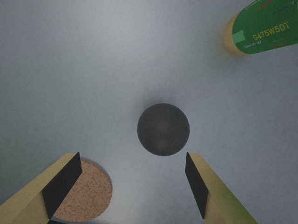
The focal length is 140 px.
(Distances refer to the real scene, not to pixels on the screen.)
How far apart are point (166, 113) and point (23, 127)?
179 millimetres

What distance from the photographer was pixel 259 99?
17.7cm

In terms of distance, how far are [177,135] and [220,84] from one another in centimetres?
9.7

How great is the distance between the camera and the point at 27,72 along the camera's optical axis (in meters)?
0.155

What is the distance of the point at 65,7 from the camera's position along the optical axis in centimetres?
14.3

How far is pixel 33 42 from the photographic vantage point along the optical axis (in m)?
0.149

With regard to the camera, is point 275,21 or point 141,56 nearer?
point 275,21

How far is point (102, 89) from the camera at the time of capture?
16.4 cm

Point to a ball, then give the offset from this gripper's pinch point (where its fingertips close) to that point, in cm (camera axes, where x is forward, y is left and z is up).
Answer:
[163, 129], offset (3.0, -2.3, 1.8)

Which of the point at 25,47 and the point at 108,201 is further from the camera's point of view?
the point at 108,201

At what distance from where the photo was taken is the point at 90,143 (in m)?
0.179

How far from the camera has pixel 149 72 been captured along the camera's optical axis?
16.2cm

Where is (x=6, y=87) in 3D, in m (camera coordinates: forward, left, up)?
(0.158, 0.166, 0.029)

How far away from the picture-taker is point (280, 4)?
0.303ft

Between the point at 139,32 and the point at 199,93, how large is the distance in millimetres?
101

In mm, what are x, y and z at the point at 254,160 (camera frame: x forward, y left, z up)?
(197, -154, -70)

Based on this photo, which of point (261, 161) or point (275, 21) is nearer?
point (275, 21)

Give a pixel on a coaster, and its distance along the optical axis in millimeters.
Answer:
[86,195], 192 millimeters

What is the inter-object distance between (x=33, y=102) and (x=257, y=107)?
0.283 metres
